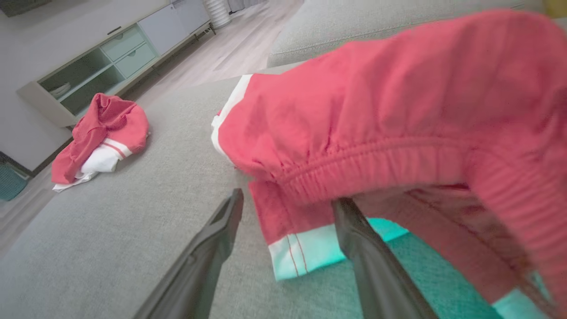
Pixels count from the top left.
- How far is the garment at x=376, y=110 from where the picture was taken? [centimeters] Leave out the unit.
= 8.0
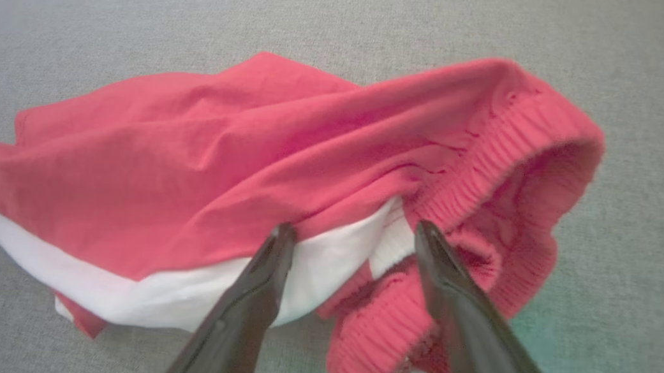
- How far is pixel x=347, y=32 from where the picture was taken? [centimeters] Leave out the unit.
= 23.3
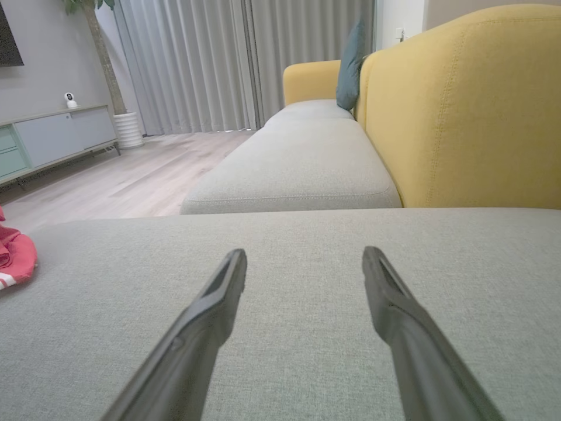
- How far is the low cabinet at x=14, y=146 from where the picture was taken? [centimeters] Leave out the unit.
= 210.3
